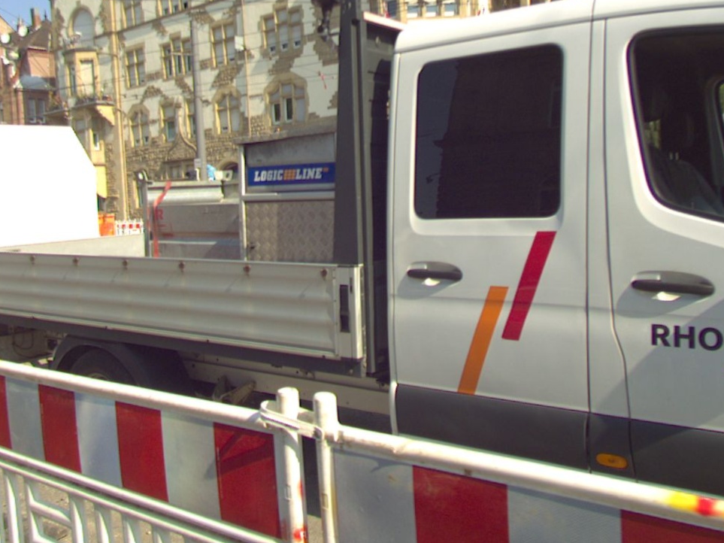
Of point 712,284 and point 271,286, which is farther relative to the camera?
point 271,286

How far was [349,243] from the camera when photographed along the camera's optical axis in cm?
325

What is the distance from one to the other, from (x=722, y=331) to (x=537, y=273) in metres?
0.62

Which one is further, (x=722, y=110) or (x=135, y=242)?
(x=135, y=242)

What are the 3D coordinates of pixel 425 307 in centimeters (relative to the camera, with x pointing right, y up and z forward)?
(25, -14, 315)

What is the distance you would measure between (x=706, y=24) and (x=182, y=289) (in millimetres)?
2573

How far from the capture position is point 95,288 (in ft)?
13.8

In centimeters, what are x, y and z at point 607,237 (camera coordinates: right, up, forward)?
(85, 12, 275)

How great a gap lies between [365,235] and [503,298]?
63 cm

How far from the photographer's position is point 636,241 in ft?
8.84

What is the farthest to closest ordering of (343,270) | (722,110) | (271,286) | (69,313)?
1. (69,313)
2. (271,286)
3. (343,270)
4. (722,110)

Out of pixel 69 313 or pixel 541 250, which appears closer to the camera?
pixel 541 250

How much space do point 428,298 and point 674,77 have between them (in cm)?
119

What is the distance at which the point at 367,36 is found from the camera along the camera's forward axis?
316 centimetres

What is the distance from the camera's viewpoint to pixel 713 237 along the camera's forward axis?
2.57m

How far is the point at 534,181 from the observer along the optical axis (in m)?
2.86

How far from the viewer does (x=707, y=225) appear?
2.59 metres

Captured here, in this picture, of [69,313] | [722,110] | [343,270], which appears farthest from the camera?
[69,313]

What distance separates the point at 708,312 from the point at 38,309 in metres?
3.69

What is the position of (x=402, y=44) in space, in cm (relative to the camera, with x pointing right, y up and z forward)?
(18, 100, 338)

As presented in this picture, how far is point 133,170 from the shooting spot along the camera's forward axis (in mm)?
4696

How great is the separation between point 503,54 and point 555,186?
0.51 metres

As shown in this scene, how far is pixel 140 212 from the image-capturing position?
4.68 metres
